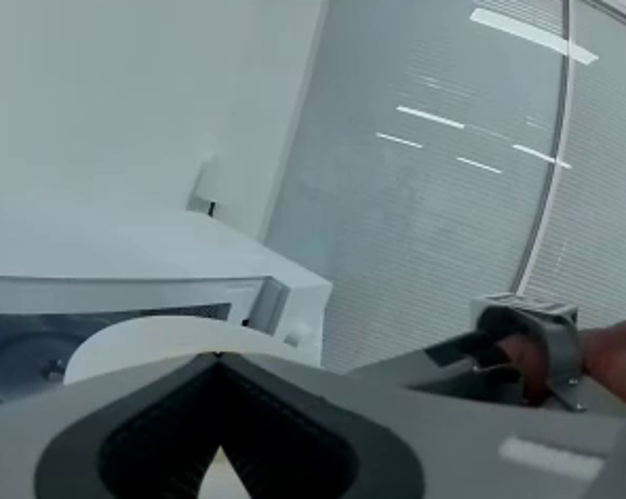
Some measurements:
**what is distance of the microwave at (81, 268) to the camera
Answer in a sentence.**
Looking through the camera, the microwave at (81, 268) is about 0.20 m away.

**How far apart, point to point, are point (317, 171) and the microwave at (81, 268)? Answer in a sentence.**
Taking depth into account, point (317, 171) and the microwave at (81, 268) are 1.13 m apart.

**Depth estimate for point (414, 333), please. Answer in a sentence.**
From the viewpoint of this photo, point (414, 333) is 1.35 m away.

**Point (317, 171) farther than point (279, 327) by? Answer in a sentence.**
Point (317, 171) is farther from the camera than point (279, 327) by 0.91 m.

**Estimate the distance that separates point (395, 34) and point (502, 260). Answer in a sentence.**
Point (395, 34) and point (502, 260) are 1.00 m apart.

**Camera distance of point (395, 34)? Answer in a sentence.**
Measured from the camera, point (395, 34) is 1.15 m away.

